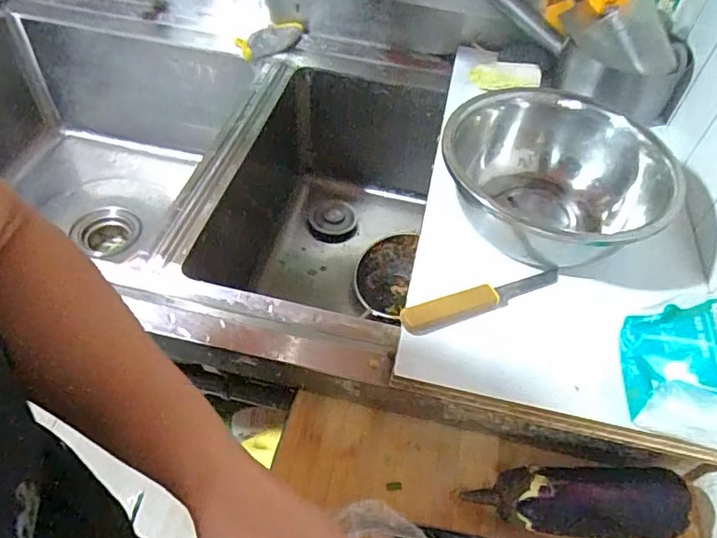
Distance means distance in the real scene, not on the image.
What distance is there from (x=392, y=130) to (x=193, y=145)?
1.248 feet

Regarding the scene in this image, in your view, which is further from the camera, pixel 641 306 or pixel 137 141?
pixel 137 141

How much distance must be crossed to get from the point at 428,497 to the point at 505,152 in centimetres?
39.2

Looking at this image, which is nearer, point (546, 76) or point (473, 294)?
point (473, 294)

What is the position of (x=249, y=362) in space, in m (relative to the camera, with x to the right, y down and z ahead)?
(-0.104, 0.089, 0.517)

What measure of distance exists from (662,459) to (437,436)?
0.198 metres

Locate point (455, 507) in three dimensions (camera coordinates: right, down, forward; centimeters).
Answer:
(8.7, 21.4, 48.7)

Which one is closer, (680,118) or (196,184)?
(680,118)

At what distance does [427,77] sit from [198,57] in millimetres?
373

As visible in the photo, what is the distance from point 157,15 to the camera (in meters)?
0.915

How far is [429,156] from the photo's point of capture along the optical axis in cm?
93.2

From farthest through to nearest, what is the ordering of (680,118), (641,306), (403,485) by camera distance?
(680,118) > (641,306) > (403,485)

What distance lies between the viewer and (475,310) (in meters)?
0.515

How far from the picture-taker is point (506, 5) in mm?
784

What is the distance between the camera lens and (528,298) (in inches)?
21.19

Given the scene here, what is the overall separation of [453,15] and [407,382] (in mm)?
605

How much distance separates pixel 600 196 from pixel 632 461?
0.897ft

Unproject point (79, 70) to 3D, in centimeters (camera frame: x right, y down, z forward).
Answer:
(-50.4, -35.9, 98.0)

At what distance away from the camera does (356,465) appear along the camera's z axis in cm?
50.2

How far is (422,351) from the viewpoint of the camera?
0.491 m

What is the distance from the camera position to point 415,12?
0.838 metres

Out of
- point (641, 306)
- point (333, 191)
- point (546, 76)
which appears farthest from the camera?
point (333, 191)

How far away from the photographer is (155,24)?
2.973 ft
